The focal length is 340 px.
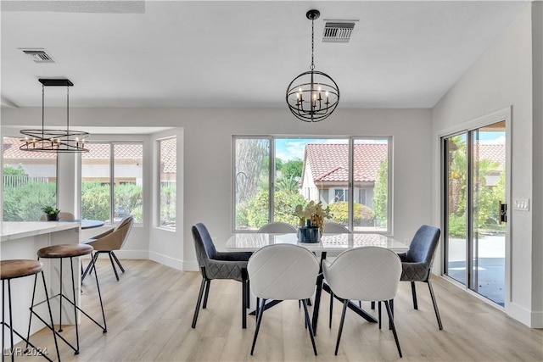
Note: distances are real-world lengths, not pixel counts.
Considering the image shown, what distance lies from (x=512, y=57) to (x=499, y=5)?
0.53 meters

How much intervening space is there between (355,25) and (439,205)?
9.21ft

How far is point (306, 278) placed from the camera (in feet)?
8.12

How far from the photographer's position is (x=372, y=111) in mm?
4934

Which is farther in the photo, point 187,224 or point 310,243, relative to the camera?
point 187,224

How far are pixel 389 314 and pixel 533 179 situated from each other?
6.04ft

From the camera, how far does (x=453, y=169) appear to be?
4445mm

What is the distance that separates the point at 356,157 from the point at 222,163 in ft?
6.55

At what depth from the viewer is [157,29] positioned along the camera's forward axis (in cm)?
323

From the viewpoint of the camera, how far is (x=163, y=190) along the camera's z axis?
551cm

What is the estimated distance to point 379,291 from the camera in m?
2.45

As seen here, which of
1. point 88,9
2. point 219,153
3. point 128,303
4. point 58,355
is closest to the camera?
point 58,355

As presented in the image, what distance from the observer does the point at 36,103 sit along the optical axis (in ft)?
15.8

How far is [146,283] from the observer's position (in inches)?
167

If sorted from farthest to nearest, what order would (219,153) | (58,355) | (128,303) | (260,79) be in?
(219,153) > (260,79) > (128,303) > (58,355)

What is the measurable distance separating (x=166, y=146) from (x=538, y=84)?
4.78m

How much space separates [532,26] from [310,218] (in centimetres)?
260

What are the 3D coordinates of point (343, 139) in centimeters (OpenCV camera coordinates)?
(108, -62, 504)

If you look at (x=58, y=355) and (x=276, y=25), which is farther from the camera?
(x=276, y=25)

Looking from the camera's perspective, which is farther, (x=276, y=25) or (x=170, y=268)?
(x=170, y=268)

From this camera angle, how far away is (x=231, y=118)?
4.93 meters

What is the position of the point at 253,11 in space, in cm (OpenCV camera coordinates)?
(-16, -152, 301)

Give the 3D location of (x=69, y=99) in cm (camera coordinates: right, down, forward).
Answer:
(-282, -113, 468)
